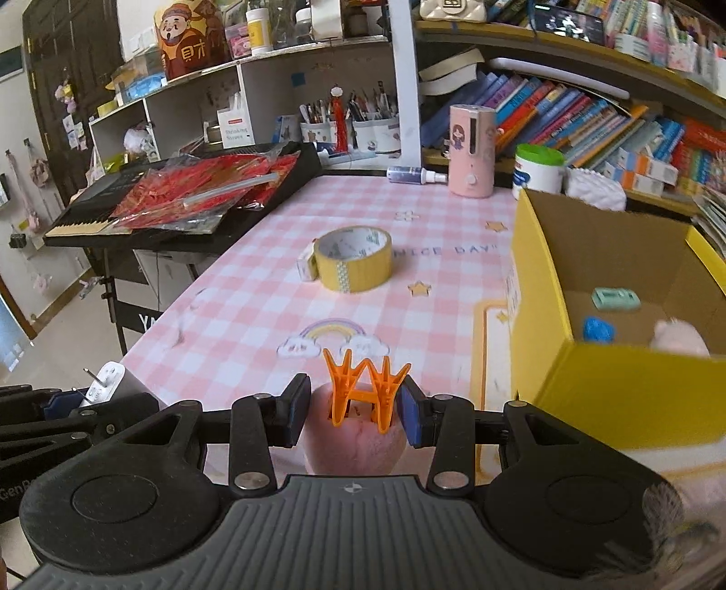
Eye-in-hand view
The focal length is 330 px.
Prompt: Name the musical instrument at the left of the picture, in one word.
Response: Keyboard

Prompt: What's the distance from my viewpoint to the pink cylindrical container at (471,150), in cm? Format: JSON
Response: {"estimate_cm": 51.5}

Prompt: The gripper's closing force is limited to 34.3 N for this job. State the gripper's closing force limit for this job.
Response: The closing force limit is 34.3 N.

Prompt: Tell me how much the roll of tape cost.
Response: Can't tell from the photo.

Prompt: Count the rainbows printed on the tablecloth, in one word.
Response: One

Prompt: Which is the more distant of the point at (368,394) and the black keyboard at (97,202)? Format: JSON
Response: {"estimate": "black keyboard at (97,202)"}

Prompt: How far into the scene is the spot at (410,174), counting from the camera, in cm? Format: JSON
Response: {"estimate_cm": 63.0}

